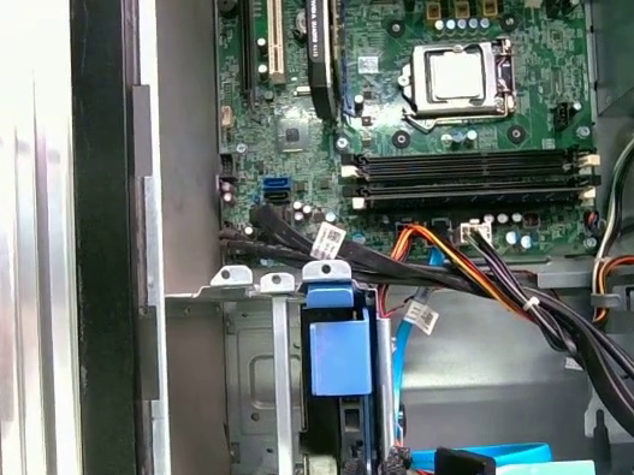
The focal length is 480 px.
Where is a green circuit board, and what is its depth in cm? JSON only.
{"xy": [274, 137], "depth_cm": 31.2}
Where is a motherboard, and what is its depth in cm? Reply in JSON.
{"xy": [375, 117], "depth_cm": 31.0}
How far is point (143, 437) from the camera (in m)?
0.157
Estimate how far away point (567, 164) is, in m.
0.299
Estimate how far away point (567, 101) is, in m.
0.303
